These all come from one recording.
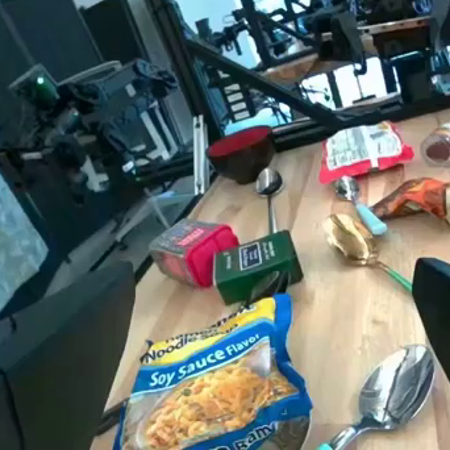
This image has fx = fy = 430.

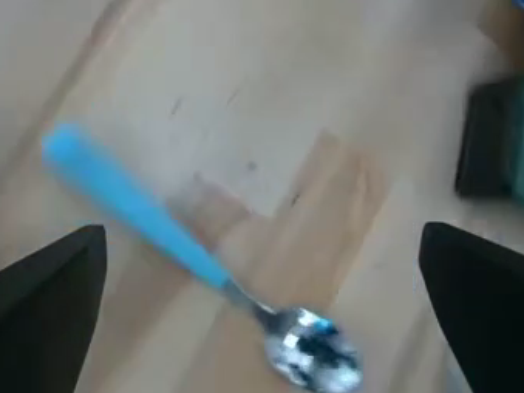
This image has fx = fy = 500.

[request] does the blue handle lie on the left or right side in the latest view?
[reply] left
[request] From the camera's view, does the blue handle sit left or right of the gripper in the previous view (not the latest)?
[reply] right
